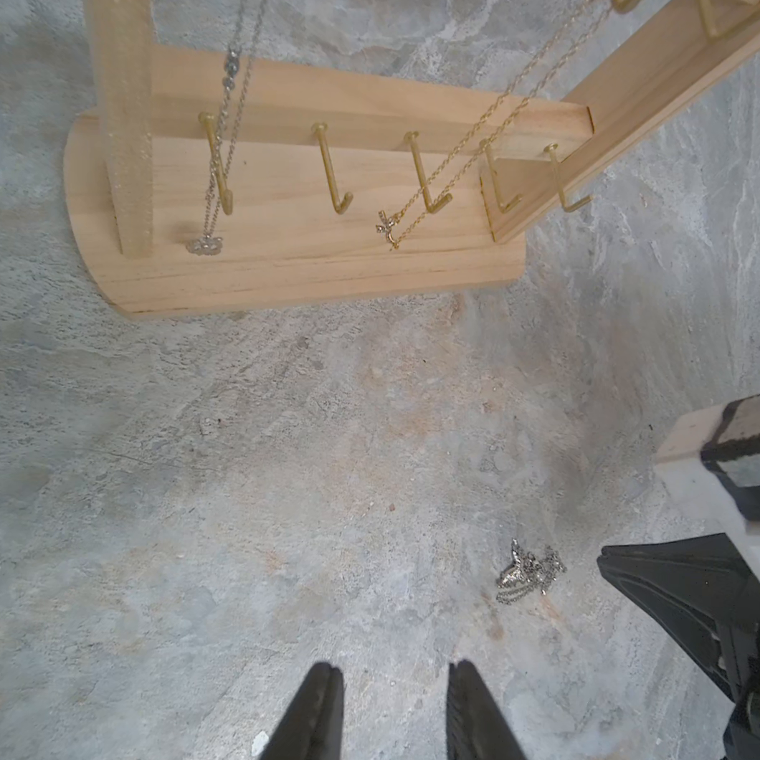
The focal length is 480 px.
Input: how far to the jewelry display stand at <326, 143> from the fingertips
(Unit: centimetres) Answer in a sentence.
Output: The jewelry display stand is located 16.3 cm from the end effector's fingertips.
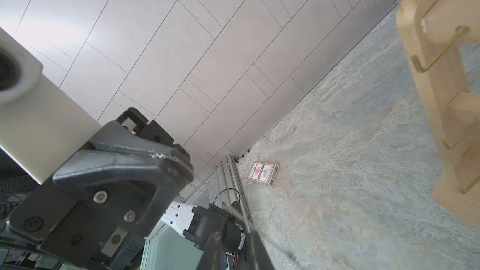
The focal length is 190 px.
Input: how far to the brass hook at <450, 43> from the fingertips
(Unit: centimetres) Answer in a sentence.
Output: The brass hook at <450, 43> is located 17.3 cm from the end effector's fingertips.
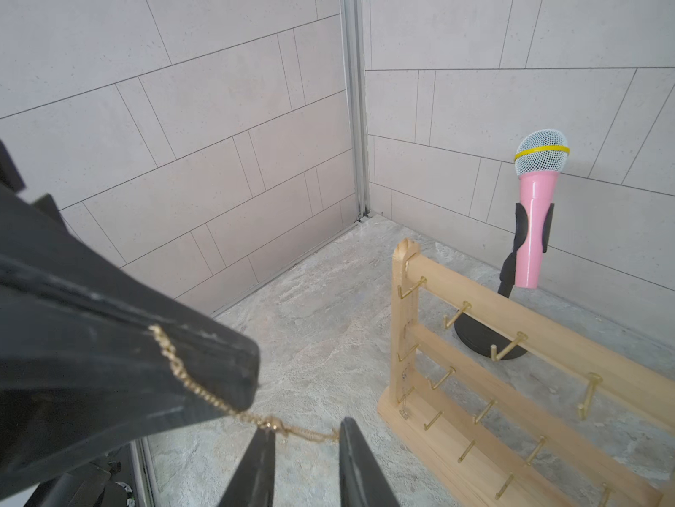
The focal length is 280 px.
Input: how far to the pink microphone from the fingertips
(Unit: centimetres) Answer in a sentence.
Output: The pink microphone is located 39.9 cm from the end effector's fingertips.
